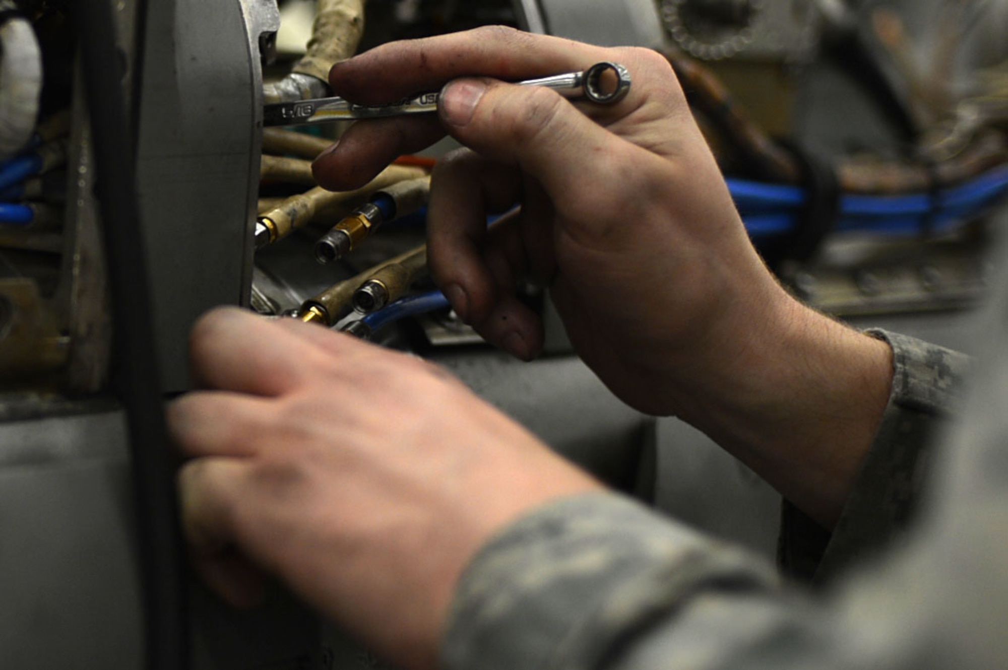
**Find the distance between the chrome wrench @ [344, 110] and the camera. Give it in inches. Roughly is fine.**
Somewhere near 20 inches.

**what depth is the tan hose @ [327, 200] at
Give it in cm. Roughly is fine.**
Roughly 54 centimeters from the viewpoint.

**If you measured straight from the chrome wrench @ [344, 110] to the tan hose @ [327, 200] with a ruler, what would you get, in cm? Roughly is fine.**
I'd say 4 centimeters.

